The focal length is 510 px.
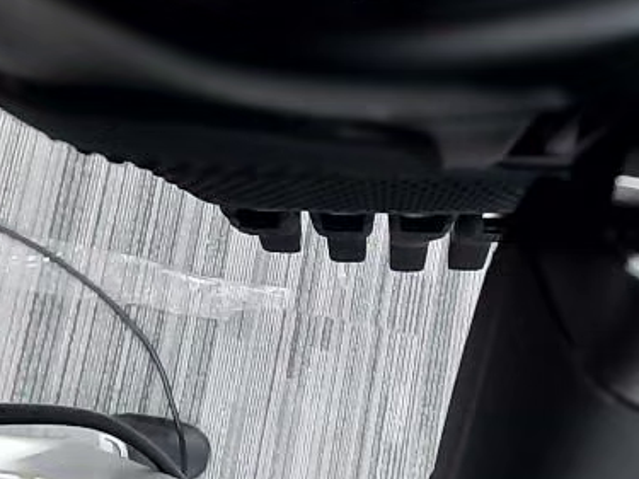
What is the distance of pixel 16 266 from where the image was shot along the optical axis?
574mm

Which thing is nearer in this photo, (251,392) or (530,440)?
(530,440)

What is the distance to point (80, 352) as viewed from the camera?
1.855ft

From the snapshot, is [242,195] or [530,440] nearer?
[530,440]

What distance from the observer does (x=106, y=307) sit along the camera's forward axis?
57.8 centimetres

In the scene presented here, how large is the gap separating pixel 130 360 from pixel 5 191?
0.214 m

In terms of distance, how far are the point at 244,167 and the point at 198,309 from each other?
55.2 centimetres

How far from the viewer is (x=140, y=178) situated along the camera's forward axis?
23.95 inches

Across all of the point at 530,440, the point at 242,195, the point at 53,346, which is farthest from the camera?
the point at 53,346

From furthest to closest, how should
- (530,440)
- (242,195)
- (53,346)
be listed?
1. (53,346)
2. (242,195)
3. (530,440)

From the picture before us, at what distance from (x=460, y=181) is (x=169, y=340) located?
1.860 feet

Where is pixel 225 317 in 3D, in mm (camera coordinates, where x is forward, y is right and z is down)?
(595, -107, 91)

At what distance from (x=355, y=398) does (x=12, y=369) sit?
0.365 m

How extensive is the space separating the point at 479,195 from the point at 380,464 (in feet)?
2.013

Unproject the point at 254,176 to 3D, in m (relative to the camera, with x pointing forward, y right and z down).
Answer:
(0.065, -0.008, -0.007)

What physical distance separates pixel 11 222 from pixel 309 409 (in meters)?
0.373

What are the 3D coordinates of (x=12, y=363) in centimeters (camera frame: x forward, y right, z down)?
(55.5, -31.4, 13.1)

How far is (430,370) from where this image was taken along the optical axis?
634 mm

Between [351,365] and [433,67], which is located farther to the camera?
[351,365]

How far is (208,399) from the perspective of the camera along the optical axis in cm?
57.6

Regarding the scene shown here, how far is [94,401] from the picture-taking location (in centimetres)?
55.7

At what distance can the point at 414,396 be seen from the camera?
62.4 centimetres

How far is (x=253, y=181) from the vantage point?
6.8 cm
